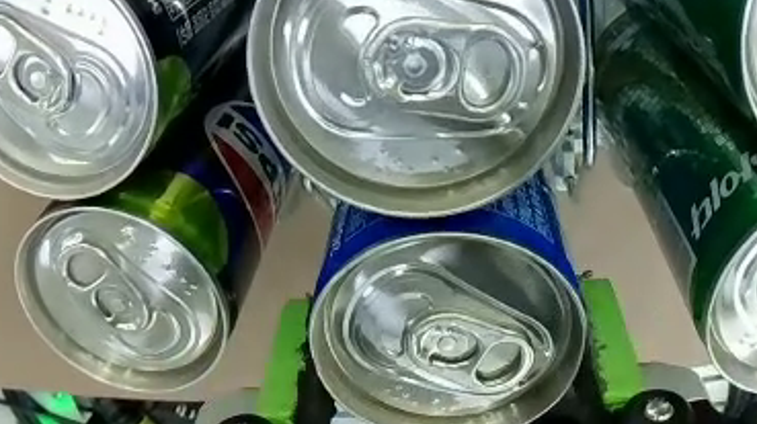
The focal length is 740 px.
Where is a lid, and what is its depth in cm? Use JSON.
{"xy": [48, 85], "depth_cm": 13.2}
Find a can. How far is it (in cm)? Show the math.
Pixel: (448, 324)
Edge pixels: (310, 338), (580, 297)
Apparent size = √((580 − 310)² + (338 − 297)²) = 273 px
Real size ≈ 4.6 cm
Distance = focal length × real size / apparent size = 740 × 4.6 / 273 = 12.5 cm
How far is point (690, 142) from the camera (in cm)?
15.7
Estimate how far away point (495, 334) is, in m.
0.12
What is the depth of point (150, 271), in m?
0.15
